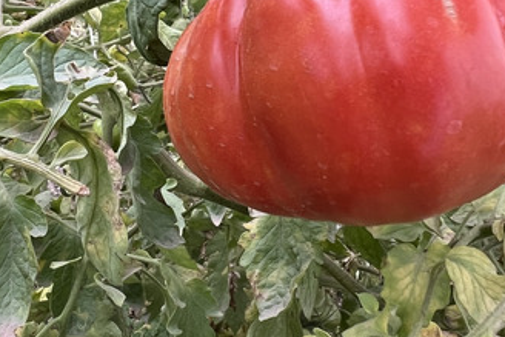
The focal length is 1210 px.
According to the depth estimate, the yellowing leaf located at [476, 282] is 40 cm from the camera.
